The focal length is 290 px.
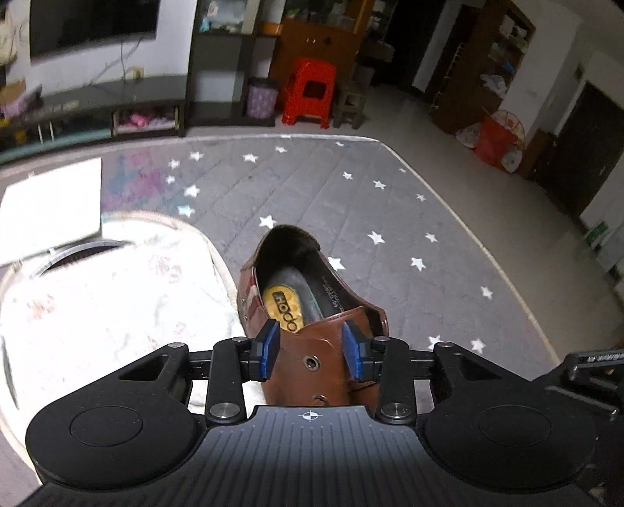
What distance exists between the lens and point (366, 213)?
415 mm

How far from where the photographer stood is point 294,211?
0.377m

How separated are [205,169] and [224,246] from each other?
15.5cm

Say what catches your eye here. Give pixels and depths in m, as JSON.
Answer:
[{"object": "starred grey mat", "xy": [390, 203], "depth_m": 0.450}, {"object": "brown shoe", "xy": [307, 312], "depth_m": 0.253}, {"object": "eyelet", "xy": [311, 362], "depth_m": 0.167}]

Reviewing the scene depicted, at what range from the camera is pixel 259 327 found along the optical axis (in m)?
0.199

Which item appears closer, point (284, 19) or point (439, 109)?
point (284, 19)

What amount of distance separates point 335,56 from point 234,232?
88.76 inches

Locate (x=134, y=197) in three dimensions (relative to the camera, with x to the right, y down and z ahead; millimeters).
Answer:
(-229, -75, 324)

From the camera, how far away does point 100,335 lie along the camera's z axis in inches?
8.11

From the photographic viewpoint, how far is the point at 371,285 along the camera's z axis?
0.327m

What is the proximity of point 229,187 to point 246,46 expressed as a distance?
1768 millimetres

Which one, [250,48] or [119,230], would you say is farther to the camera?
[250,48]

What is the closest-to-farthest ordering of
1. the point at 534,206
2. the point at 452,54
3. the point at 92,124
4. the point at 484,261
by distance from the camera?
the point at 484,261, the point at 92,124, the point at 534,206, the point at 452,54

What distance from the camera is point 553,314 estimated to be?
1442 mm

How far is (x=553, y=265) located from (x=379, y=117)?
2.210m

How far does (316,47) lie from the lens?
5.961ft

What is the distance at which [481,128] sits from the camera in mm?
2774

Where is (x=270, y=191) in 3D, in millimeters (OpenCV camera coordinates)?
(-54, -89, 393)
